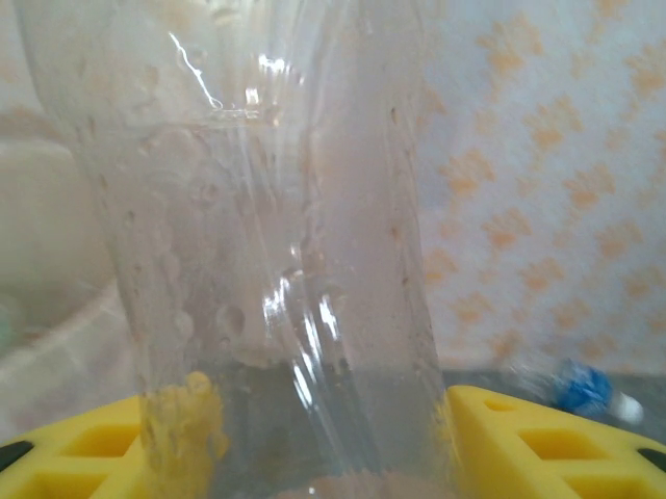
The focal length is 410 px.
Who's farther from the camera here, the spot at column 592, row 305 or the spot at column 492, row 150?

the spot at column 592, row 305

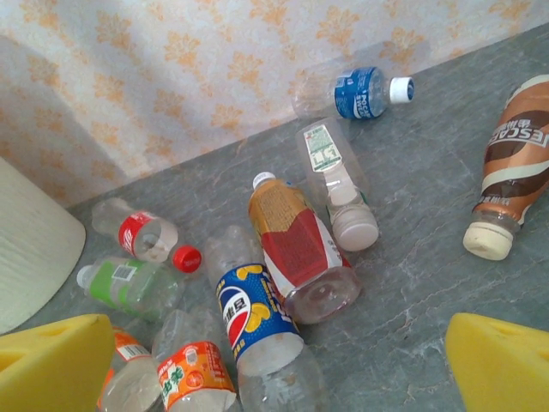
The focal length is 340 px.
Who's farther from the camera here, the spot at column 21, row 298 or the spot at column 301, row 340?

the spot at column 21, row 298

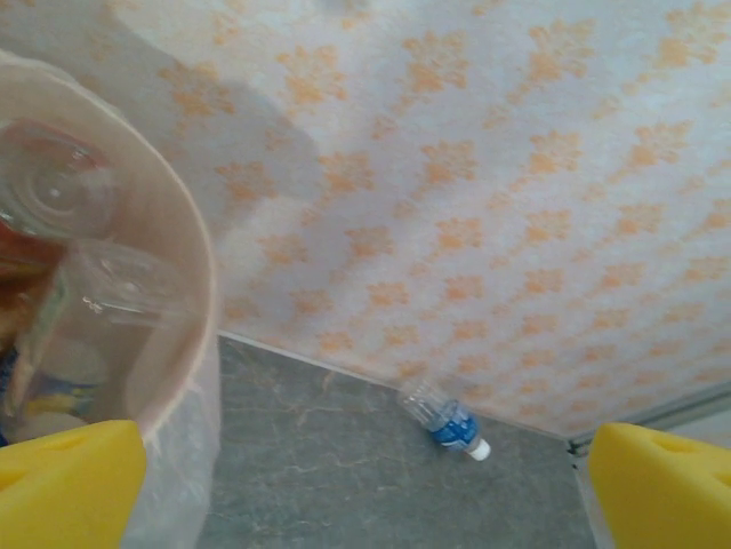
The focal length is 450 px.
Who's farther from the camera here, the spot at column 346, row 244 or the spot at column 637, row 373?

the spot at column 637, row 373

